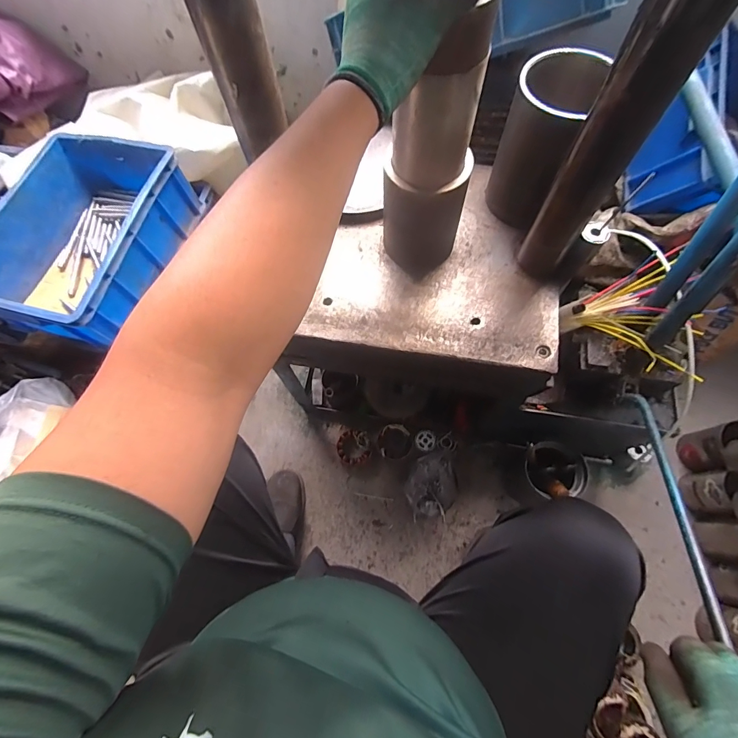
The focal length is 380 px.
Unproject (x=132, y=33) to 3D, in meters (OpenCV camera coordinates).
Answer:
(-0.580, -0.822, 0.929)

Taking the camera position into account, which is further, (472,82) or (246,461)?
(246,461)

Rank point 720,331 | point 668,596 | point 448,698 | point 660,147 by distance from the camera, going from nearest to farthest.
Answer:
point 448,698, point 660,147, point 668,596, point 720,331

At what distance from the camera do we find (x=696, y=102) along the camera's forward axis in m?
0.528

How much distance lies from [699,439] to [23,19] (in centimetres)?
185.8

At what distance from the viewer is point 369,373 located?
0.861m

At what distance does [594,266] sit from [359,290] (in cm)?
43.0

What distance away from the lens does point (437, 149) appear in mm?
428

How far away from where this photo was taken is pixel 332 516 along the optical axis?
34.73 inches

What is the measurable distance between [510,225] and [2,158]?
1016 millimetres

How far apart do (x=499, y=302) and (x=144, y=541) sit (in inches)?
20.63

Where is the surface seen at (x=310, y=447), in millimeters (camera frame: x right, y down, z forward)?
(-144, 196, 940)

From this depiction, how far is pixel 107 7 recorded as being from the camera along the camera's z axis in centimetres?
88.5

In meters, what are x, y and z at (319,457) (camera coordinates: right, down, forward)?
(-0.121, 0.219, 0.933)

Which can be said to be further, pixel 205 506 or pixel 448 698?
pixel 448 698

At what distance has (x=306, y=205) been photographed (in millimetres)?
269

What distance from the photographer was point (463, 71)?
35.0cm

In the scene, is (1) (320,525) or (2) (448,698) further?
(1) (320,525)

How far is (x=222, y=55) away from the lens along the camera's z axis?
1.222 ft

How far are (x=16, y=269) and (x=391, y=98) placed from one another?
0.867 m

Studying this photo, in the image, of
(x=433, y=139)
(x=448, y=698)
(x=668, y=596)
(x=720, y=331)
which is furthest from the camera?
(x=720, y=331)

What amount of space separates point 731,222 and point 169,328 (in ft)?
2.037

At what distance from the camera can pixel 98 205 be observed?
2.795 feet
